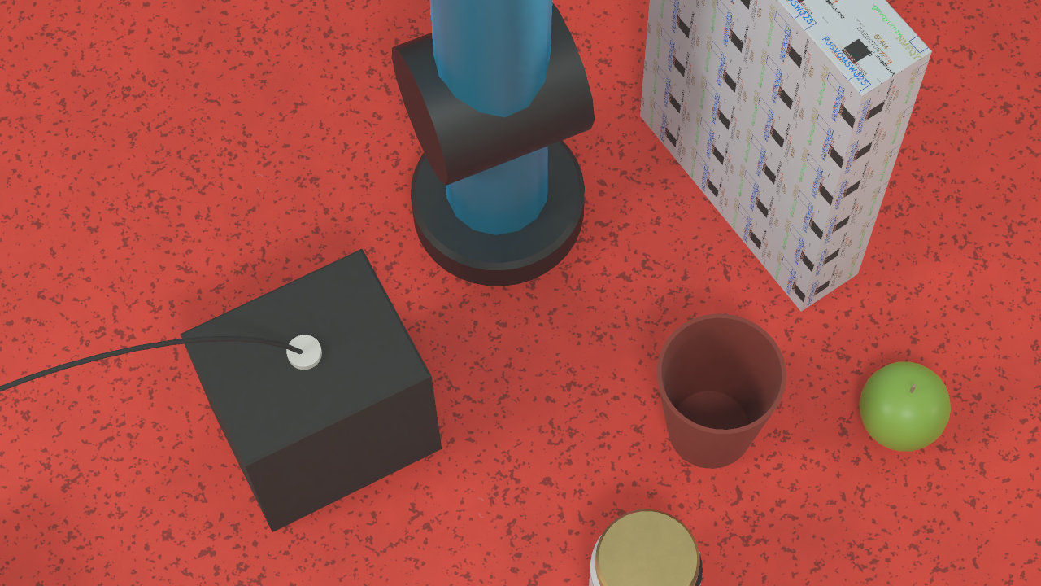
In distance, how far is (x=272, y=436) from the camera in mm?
1257

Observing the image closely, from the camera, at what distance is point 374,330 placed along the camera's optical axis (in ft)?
4.219

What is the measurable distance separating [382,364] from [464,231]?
18.3cm

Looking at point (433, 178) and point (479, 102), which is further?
point (433, 178)

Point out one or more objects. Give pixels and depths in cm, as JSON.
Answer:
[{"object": "cup", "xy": [718, 387], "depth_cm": 140.4}]

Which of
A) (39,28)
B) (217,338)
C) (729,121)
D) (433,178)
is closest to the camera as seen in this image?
(217,338)

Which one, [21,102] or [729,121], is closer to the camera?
[729,121]

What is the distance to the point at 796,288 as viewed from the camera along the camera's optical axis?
1.420 m

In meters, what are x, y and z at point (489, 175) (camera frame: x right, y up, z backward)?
(-0.021, 0.078, -1.346)

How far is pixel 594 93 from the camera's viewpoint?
4.968 ft

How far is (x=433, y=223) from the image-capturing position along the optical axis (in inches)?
56.39

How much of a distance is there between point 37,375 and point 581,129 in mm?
382

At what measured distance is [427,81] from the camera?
1.262 metres

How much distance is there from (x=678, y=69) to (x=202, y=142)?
1.201 feet

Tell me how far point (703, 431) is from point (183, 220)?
0.429m

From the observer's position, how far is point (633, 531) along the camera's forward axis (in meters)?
1.270

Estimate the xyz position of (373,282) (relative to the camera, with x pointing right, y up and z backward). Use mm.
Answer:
(-94, 7, -1300)

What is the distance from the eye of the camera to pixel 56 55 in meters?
1.534
